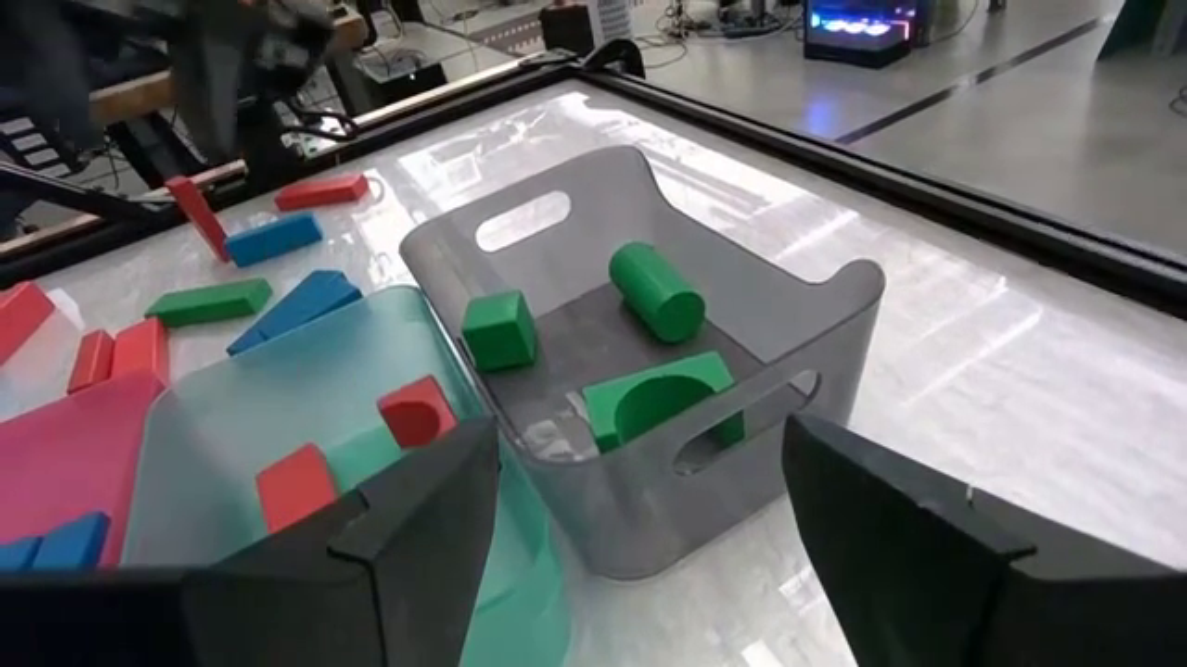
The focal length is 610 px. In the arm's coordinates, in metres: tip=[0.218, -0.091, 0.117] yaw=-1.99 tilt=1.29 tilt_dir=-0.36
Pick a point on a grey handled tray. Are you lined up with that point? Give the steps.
Grey handled tray: at (650, 499)
Going straight down, the gripper lands: below the picture
Gap right in the picture ≈ -0.009 m
Gap up in the picture ≈ 0.044 m
Picture right, in the arm's axes = (cos(yaw), sin(yaw)) = (cos(-1.99), sin(-1.99)) = (-0.407, -0.913)
Picture up, in the arm's axes = (-sin(yaw), cos(yaw)) = (0.913, -0.407)
Move = gap right × picture right + gap up × picture up = -0.009 × (-0.407, -0.913) + 0.044 × (0.913, -0.407) = (0.044, -0.010) m
Goal = tip + move = (0.218, -0.091) + (0.044, -0.010) = (0.262, -0.101) m
Distance to move = √(0.044² + (-0.010)²) = 0.045 m
Lined up (within 0.02 m)? 0.045 ≥ 0.02, so no
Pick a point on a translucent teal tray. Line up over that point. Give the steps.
Translucent teal tray: at (286, 397)
Going straight down, the gripper lands: below the picture
Gap right in the picture ≈ -0.180 m
Gap up in the picture ≈ 0.136 m
Picture right, in the arm's axes = (cos(yaw), sin(yaw)) = (cos(-1.99), sin(-1.99)) = (-0.407, -0.913)
Picture up, in the arm's axes = (-sin(yaw), cos(yaw)) = (0.913, -0.407)
Move = gap right × picture right + gap up × picture up = -0.180 × (-0.407, -0.913) + 0.136 × (0.913, -0.407) = (0.197, 0.109) m
Goal = tip + move = (0.218, -0.091) + (0.197, 0.109) = (0.415, 0.018) m
Distance to move = √(0.197² + 0.109²) = 0.225 m
Lined up to begin with (within 0.02 m)? 0.225 ≥ 0.02, so no
